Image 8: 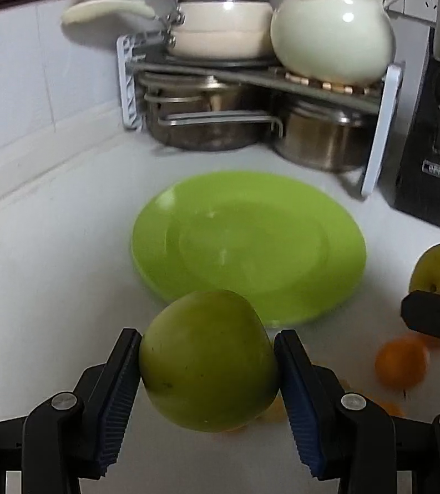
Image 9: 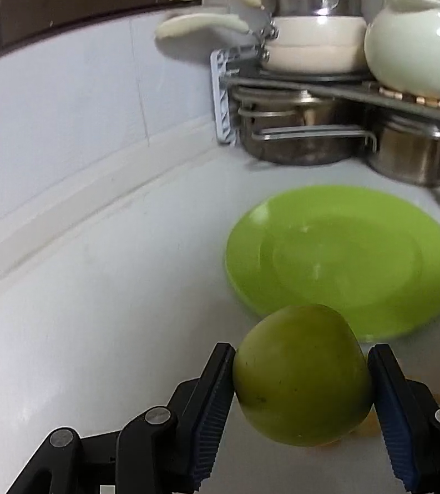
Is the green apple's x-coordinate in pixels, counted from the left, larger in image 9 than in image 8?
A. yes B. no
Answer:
A. yes
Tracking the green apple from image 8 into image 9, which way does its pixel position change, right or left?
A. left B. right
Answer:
B. right
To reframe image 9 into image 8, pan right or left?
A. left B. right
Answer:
B. right
